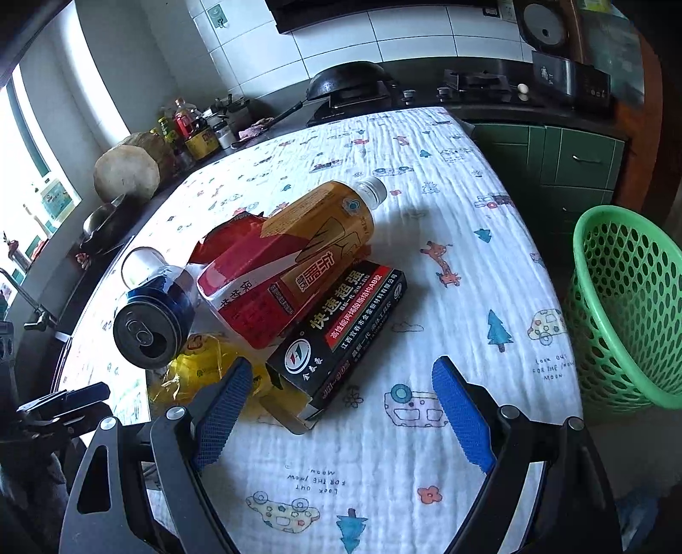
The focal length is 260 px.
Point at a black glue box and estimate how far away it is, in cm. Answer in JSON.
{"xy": [311, 364], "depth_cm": 15.8}
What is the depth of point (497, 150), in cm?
56.0
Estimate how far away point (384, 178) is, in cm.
30.8
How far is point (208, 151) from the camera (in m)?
0.814
